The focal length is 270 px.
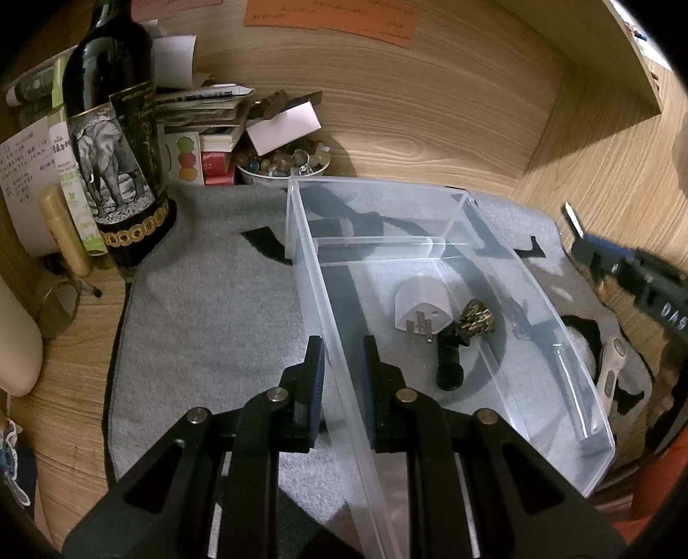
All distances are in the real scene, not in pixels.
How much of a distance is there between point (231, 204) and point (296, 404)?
207mm

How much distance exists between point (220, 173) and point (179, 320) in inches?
5.56

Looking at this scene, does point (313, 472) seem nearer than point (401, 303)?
Yes

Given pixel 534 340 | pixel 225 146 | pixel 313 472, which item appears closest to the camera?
pixel 313 472

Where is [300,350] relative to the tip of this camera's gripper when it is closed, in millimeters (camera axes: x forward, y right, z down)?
(40, -29, 13)

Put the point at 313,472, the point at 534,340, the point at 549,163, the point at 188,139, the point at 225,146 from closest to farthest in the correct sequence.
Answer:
the point at 313,472 < the point at 534,340 < the point at 188,139 < the point at 225,146 < the point at 549,163

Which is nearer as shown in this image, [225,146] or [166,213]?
[166,213]

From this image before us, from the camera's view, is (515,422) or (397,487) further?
(515,422)

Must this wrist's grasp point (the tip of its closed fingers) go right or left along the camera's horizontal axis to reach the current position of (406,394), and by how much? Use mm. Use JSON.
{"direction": "right", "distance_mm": 20}

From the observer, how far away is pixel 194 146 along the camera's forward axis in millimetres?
184

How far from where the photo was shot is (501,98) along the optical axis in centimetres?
29.5

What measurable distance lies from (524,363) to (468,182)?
36.5cm

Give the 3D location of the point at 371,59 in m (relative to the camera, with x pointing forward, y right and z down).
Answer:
(0.244, 0.034, -0.272)

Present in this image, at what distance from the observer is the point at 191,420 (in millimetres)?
60

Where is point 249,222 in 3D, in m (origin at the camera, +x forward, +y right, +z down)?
(0.233, -0.089, -0.053)

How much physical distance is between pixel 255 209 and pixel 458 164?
1.128 feet

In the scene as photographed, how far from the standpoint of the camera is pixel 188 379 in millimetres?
139

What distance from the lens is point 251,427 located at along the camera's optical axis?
6.1 cm

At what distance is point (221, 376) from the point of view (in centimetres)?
14.6

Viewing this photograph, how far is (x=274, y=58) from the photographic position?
0.220 meters

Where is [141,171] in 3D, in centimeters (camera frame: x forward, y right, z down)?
(12.8, -13.6, -7.2)

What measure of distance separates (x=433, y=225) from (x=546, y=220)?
30.3cm

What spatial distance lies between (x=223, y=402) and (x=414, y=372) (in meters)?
0.129

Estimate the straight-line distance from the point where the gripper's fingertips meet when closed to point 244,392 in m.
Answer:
0.071

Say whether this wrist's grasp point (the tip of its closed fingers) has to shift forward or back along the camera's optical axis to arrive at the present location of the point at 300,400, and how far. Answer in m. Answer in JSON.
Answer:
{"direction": "back", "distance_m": 0.055}

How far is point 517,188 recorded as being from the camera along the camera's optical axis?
0.439 metres

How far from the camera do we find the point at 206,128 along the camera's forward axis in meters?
0.177
